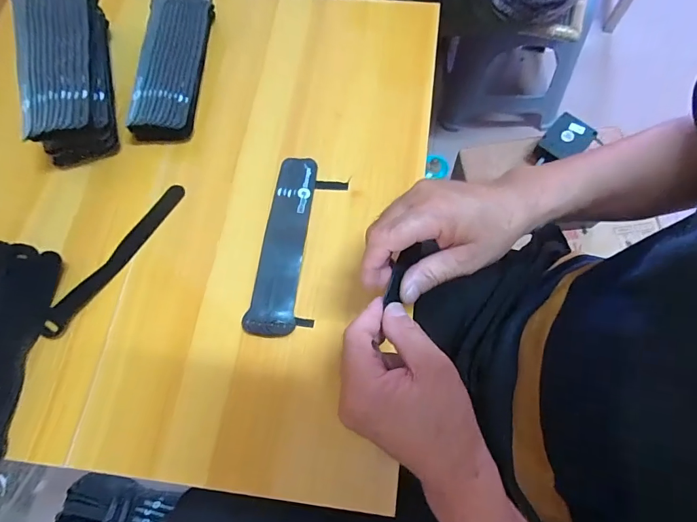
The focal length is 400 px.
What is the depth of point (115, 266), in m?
0.41
